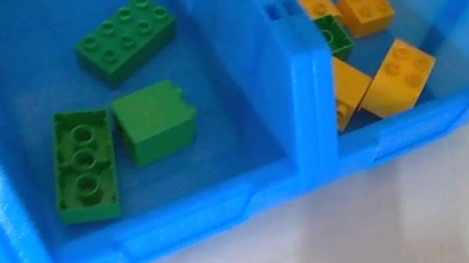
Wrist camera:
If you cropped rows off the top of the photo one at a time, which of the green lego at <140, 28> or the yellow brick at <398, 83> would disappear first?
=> the green lego
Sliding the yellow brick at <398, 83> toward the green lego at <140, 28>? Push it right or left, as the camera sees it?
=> left
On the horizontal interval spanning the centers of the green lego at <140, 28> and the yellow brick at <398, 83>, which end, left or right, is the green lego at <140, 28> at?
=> left
